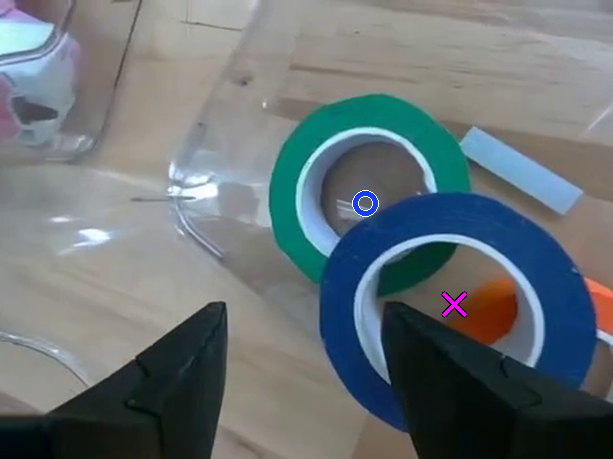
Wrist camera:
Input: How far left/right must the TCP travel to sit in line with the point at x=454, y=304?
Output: Approximately 5.3 cm right.
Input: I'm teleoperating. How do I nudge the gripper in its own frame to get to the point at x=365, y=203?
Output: The fingertips need to go 2.4 cm right, 1.3 cm up and 5.9 cm forward.
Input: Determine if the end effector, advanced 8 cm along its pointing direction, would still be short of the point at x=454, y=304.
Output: No
